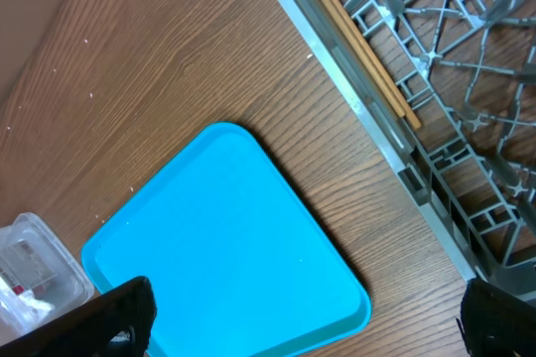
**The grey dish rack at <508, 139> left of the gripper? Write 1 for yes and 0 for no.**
0

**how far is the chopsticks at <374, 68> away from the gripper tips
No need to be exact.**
24cm.

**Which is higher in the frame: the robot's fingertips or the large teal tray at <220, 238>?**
The large teal tray at <220, 238>.

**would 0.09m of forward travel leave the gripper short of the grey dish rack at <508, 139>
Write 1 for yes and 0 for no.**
1

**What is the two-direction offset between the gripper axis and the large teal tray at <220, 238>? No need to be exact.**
Left by 12cm, then down by 18cm.

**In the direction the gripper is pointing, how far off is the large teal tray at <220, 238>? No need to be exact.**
29cm.

